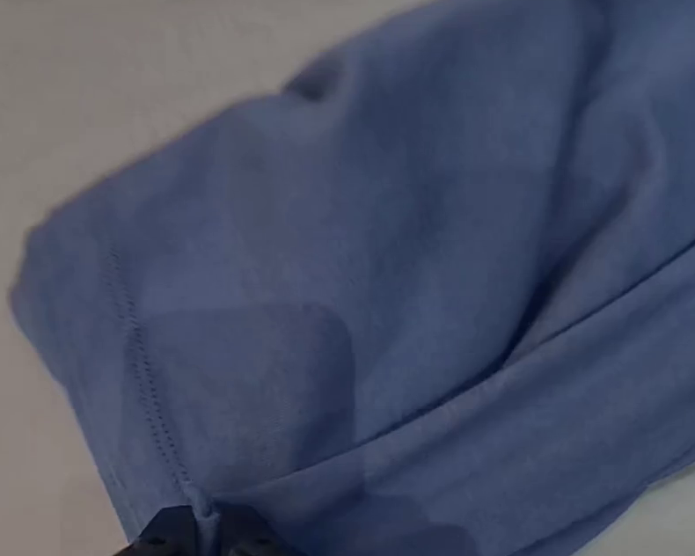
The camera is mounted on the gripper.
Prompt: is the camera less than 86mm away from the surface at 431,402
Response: no

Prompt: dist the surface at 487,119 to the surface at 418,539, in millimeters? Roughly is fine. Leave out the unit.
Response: 116

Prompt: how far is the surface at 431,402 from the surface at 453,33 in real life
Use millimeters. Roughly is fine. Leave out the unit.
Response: 110

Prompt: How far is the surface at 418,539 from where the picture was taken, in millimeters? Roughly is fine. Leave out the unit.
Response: 113

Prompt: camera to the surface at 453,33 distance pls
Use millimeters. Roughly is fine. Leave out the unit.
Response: 147

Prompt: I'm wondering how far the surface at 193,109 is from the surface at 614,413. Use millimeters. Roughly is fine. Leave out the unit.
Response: 158

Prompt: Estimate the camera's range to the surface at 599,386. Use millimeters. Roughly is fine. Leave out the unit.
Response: 126

